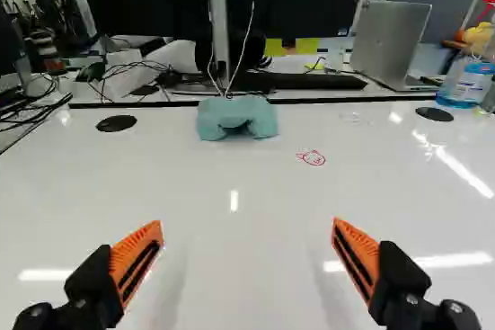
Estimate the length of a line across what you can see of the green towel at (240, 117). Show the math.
Real span ≈ 17.7 cm
Edges: (197, 120), (275, 115)
Span in the image = sqrt((275 - 197)^2 + (120 - 115)^2) = 78 px
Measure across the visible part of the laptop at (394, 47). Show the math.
Real span ≈ 26.0 cm
Edges: (394, 2), (394, 90)
Span in the image = 90 - 2 = 88 px
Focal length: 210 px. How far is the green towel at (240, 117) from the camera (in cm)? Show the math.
Depth = focal length * real span / span in the image = 210 * 17.7 / 78 = 47.7 cm
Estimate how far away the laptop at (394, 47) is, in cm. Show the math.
Depth = focal length * real span / span in the image = 210 * 26.0 / 88 = 62.0 cm
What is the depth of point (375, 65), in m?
0.752
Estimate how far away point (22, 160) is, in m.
0.390
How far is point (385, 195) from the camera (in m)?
0.336
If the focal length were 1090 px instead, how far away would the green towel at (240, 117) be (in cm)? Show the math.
Depth = focal length * real span / span in the image = 1090 * 17.7 / 78 = 247.3 cm
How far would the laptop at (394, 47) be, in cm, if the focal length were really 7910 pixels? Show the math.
Depth = focal length * real span / span in the image = 7910 * 26.0 / 88 = 2337.0 cm
